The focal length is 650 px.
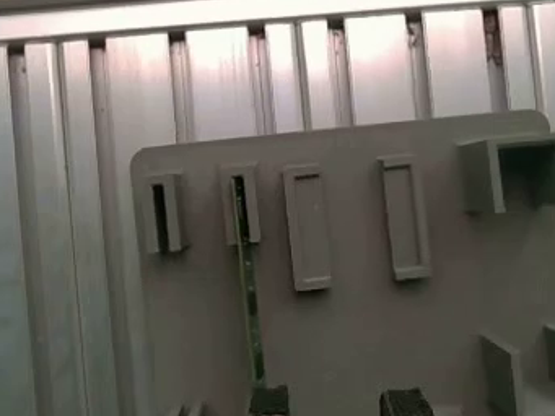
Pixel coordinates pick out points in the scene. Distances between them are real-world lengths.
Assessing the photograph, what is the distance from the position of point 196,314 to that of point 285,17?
15.3cm

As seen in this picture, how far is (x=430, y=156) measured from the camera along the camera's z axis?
31.4cm

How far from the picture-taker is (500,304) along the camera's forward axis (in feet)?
1.04

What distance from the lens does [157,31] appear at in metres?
0.32

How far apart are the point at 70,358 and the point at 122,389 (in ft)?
0.10

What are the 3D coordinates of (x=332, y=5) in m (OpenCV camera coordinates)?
(0.028, -0.102, 0.318)

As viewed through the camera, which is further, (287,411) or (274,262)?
(274,262)

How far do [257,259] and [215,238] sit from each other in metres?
0.02

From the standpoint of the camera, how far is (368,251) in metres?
0.31

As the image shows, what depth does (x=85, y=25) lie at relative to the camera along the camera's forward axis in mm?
317

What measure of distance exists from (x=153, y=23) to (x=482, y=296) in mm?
211

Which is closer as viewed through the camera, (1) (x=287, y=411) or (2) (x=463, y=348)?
(1) (x=287, y=411)

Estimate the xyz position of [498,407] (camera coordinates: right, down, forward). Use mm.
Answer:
(104, 93, 304)

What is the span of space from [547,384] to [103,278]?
22.1cm

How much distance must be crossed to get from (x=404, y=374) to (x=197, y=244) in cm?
11.8

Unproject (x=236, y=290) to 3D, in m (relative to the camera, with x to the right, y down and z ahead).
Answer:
(-0.019, 0.039, 0.314)

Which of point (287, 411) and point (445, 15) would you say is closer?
point (287, 411)

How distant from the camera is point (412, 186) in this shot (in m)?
0.30

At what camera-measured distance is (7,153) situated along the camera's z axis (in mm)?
319

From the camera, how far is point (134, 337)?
0.32 meters

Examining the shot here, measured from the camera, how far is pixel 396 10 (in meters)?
0.32
